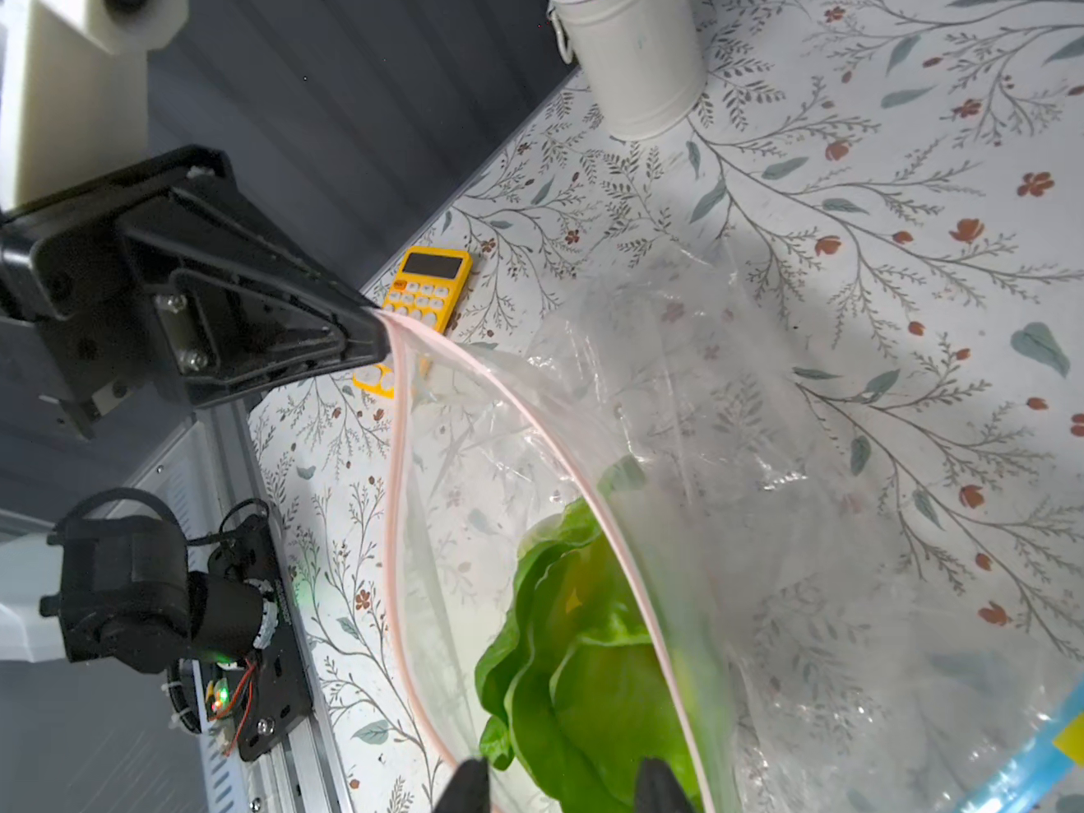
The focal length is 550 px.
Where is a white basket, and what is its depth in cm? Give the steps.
Location: (632, 37)
Edges: (581, 68), (698, 37)
Size in the image = sqrt((698 - 581)**2 + (68 - 37)**2) = 121 px
Physical size ~ 9.1 cm
Distance from the camera = focal length * physical size / size in the image = 550 * 9.1 / 121 = 41.4 cm
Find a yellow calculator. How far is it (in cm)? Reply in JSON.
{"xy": [435, 270], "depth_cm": 51.1}
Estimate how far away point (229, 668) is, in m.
0.458
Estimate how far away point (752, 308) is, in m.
0.370
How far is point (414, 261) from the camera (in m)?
0.529
